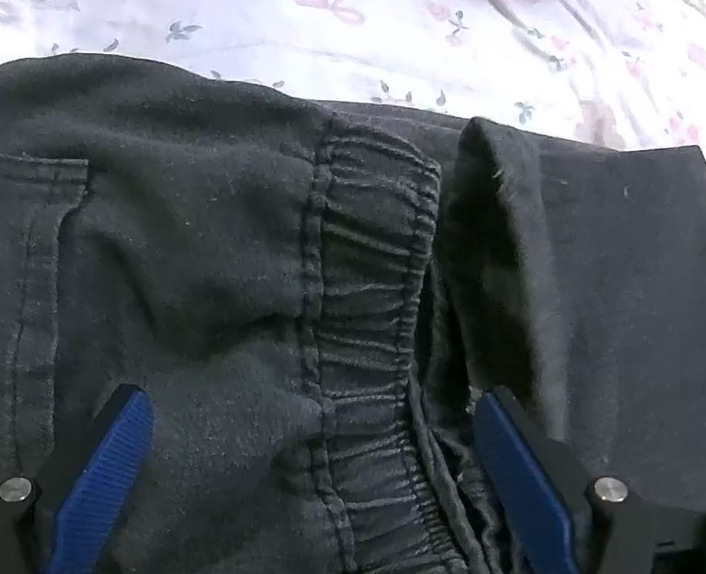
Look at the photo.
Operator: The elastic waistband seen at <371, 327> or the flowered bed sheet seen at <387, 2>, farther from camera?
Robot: The flowered bed sheet
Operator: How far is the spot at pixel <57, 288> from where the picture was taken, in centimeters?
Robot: 13.8 centimeters
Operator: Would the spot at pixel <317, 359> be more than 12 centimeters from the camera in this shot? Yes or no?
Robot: Yes
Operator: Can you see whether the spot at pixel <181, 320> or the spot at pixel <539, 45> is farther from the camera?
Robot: The spot at pixel <539, 45>
